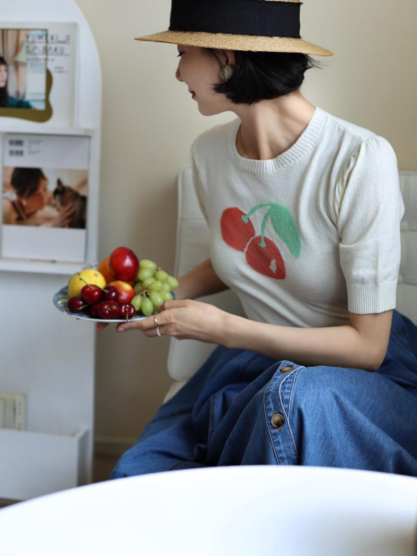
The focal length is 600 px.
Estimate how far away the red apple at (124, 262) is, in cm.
139.8
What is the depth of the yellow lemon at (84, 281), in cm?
132.9
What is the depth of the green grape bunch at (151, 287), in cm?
133.5
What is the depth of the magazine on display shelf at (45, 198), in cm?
178.2
